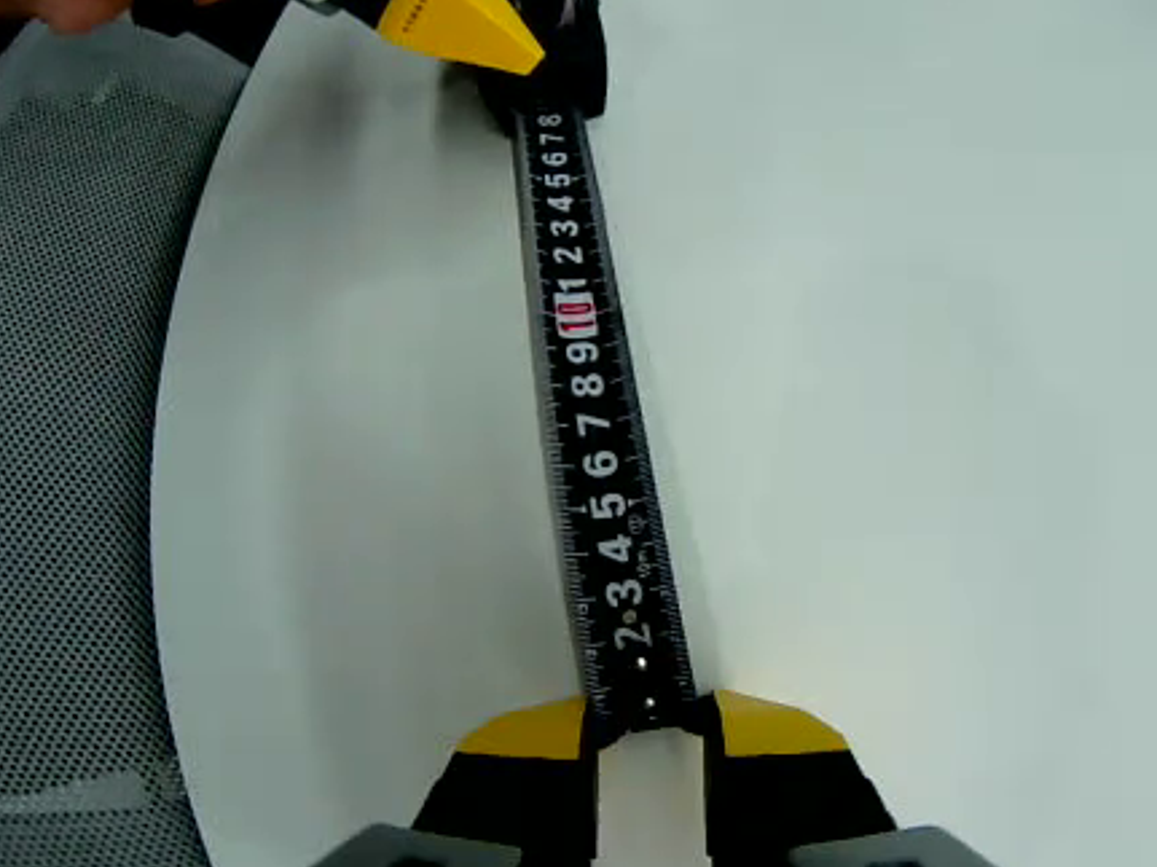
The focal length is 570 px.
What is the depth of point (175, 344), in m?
0.17
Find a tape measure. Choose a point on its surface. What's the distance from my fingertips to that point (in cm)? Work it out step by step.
Where the fingertips would meet: at (675, 690), depth ≈ 12.5 cm
Tape measure: at (624, 599), depth ≈ 12.0 cm
Forward = object depth - fingertip depth = 12.0 - 12.5 = -0.5 cm
Right of the fingertips ≈ -1.1 cm
Down from the fingertips ≈ -2.5 cm
Total distance = √(forward² + right² + down²) = √((-0.5)² + (-1.1)² + (-2.5)²) = 2.8 cm
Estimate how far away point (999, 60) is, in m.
0.18
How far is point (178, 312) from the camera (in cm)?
17.4
